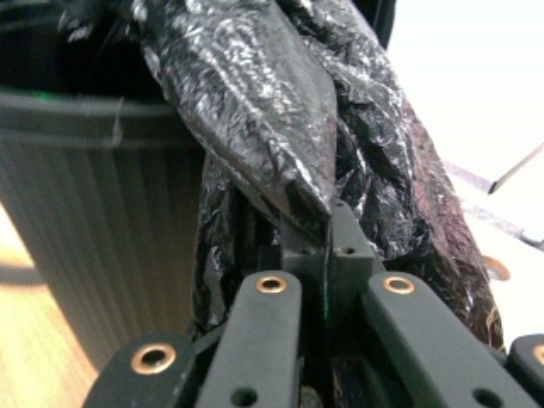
Where along the depth axis is the ribbed bucket at x=48, y=186, counting from the camera? I need it in centimetres.
Roughly 15.5 cm.

Tell me how far into the scene the surface at x=498, y=28 sits, measured from the camera. I need it in centimetres.
Roughly 165.3 cm.

Camera-to-bag at x=260, y=94 range? I need it in centimetres.
Roughly 9.4 cm.

